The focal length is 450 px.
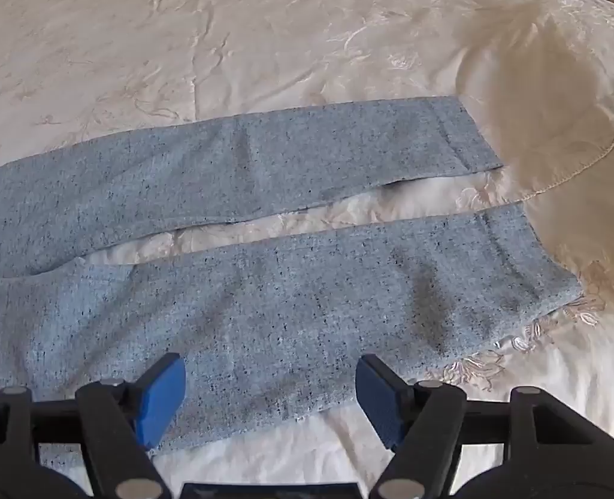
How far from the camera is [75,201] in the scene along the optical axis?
45.2cm

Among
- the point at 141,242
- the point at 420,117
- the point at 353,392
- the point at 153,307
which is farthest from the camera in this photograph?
the point at 420,117

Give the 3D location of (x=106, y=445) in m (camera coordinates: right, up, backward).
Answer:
(-0.034, -0.034, -0.065)

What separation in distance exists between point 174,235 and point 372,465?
0.292 metres

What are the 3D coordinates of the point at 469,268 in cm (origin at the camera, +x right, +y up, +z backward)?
(15.5, -1.7, -40.2)

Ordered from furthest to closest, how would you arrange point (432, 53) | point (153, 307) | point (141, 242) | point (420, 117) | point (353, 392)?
1. point (432, 53)
2. point (420, 117)
3. point (141, 242)
4. point (153, 307)
5. point (353, 392)

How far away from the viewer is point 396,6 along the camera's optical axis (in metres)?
0.780

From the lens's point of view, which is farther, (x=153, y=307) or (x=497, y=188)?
(x=497, y=188)

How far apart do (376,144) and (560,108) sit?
0.259 metres

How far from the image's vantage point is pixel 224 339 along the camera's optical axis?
1.171ft

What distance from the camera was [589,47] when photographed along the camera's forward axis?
0.492 meters

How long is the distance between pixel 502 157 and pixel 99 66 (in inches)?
25.82

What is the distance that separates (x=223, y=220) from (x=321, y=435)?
234mm

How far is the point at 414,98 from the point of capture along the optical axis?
576 mm

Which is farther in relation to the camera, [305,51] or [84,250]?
[305,51]

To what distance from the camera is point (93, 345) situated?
35.3 centimetres

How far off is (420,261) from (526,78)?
364 millimetres

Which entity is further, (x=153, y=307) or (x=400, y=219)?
(x=400, y=219)

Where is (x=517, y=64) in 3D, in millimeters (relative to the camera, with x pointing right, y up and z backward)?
(316, 274, -569)

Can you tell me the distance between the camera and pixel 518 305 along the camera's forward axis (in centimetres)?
35.8

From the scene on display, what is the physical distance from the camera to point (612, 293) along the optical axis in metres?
0.361

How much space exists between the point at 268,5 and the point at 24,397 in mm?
891

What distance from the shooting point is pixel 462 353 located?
1.129 ft
